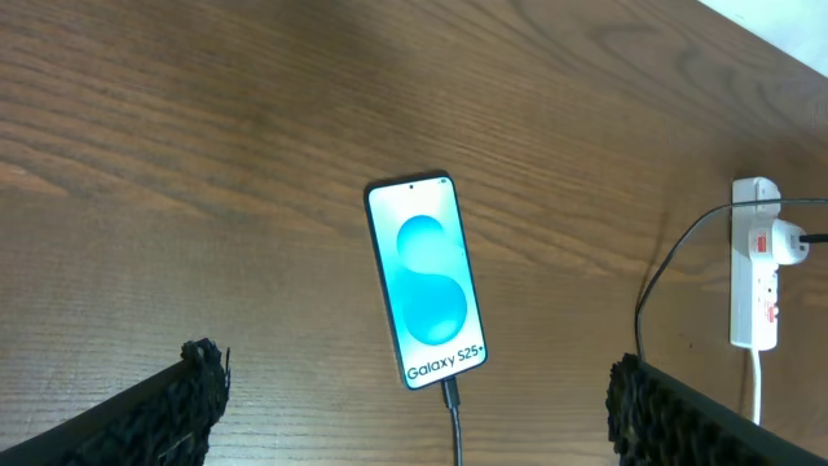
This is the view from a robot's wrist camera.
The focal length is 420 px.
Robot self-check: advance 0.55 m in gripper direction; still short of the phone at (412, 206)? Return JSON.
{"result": false}

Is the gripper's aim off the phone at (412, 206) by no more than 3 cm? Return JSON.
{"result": false}

